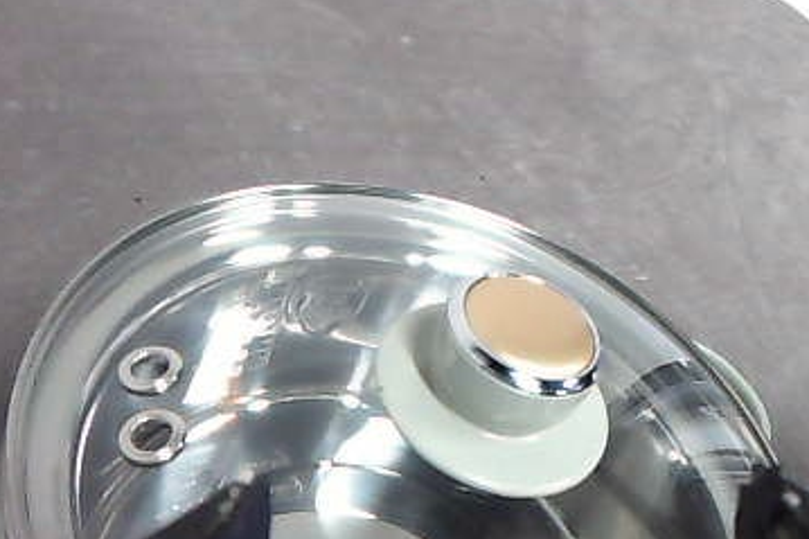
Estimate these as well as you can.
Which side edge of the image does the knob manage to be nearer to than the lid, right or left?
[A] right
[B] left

[A]

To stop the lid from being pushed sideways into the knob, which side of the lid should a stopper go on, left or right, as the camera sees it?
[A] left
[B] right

[B]

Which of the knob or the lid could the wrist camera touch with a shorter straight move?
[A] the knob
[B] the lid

[A]

